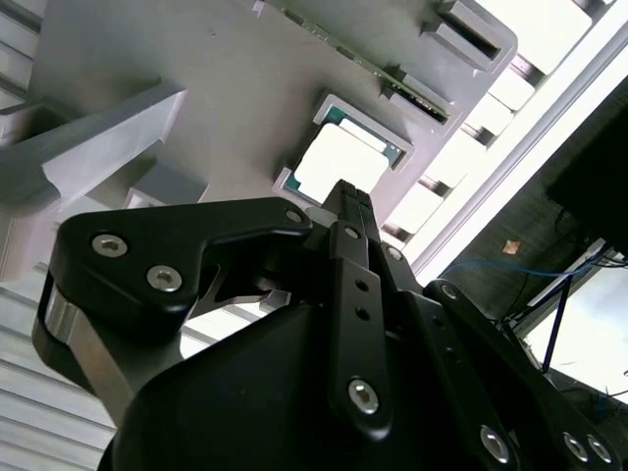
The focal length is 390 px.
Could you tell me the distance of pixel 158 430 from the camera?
52 mm

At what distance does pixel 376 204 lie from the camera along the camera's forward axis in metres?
0.245

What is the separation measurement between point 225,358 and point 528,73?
228 mm

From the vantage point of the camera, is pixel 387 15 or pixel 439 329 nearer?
pixel 439 329

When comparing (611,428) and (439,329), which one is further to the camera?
(611,428)

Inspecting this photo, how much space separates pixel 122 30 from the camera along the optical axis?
7.84 inches

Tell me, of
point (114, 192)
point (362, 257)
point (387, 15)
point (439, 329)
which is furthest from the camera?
point (114, 192)

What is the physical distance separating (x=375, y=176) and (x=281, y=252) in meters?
0.123

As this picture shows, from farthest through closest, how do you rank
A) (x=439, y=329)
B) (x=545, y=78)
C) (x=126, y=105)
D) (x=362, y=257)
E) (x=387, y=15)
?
(x=545, y=78), (x=387, y=15), (x=126, y=105), (x=362, y=257), (x=439, y=329)

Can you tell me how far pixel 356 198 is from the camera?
0.162m

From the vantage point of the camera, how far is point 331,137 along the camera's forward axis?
210 millimetres

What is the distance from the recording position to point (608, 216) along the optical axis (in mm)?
934

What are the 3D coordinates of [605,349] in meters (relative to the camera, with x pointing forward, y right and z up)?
(1.279, 0.975, -0.388)

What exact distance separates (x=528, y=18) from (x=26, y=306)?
38.7 centimetres

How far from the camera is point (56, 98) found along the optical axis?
21.6cm

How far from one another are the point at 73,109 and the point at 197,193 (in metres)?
0.084

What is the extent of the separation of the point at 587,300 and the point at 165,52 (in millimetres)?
1365

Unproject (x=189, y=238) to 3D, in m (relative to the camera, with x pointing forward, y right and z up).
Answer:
(0.088, -0.028, -0.001)

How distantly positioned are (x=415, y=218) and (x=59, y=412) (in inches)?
14.49

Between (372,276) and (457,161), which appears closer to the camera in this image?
(372,276)

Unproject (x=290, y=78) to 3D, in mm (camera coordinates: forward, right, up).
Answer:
(209, -12, 84)

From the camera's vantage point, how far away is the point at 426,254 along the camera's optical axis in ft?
0.894

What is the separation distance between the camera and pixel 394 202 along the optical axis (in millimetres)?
245
